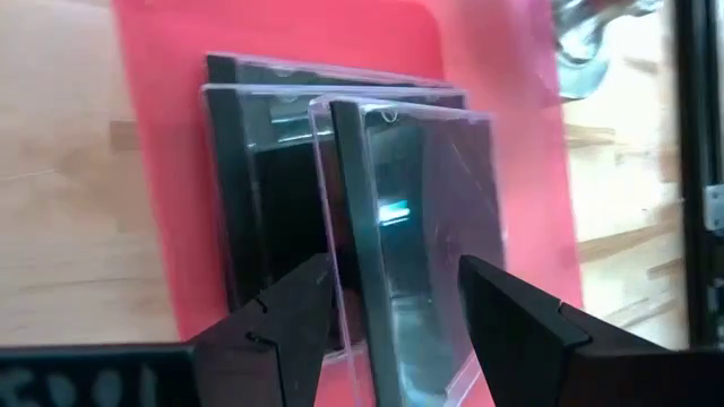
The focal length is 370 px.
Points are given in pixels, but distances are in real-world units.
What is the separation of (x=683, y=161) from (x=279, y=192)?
0.485 meters

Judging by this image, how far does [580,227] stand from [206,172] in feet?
0.977

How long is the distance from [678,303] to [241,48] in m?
0.513

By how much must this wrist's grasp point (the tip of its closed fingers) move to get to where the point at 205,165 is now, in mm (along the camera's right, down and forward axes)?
(-79, -37, 47)

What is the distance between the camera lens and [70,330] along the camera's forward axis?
0.436 feet

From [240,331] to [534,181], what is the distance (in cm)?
26.5

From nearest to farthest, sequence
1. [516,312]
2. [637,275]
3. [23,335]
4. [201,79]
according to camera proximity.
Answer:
1. [516,312]
2. [23,335]
3. [201,79]
4. [637,275]

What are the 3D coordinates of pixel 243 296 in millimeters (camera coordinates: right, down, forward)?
(-49, 37, 149)

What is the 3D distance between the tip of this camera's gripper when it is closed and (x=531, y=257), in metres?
0.200

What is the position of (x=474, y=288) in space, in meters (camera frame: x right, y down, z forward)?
(0.028, 0.021, 0.093)

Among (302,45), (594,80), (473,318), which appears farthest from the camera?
(594,80)

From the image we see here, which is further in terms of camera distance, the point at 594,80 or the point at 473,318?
the point at 594,80

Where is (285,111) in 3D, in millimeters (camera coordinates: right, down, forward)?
(-36, -43, 163)

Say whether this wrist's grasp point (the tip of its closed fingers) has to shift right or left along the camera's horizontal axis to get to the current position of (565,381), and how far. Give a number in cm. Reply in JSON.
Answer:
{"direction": "right", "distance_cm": 2.3}

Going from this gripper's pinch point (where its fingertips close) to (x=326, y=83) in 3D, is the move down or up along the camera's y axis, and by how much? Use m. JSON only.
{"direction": "up", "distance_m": 0.079}

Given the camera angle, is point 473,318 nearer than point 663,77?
Yes

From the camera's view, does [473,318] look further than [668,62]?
No

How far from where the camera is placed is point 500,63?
0.812 ft

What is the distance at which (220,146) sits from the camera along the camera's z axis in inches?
5.73

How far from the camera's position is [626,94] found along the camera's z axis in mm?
355

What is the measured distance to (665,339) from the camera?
0.395 m

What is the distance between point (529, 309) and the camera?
0.071 m

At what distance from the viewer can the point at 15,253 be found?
125 mm

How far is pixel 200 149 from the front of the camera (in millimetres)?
156

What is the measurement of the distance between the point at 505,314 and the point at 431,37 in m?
0.192

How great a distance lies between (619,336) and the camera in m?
0.061
